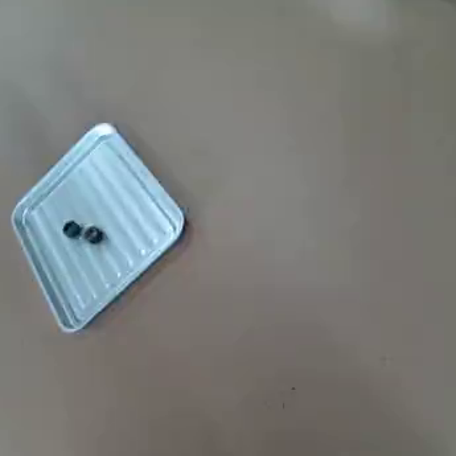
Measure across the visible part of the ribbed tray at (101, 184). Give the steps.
Actual span ≈ 19.9 cm
Edges: (35, 276), (148, 172)
Span in pixels = √((148 − 35)² + (276 − 172)²) = 154 px
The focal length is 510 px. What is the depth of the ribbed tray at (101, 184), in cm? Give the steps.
Distance = focal length × actual span ÷ span in pixels = 510 × 19.9 ÷ 154 = 65.9 cm
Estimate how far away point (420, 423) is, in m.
0.40
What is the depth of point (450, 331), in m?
0.41
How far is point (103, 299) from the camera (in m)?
0.59
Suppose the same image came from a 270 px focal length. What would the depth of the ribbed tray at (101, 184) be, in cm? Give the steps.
Distance = focal length × actual span ÷ span in pixels = 270 × 19.9 ÷ 154 = 34.9 cm
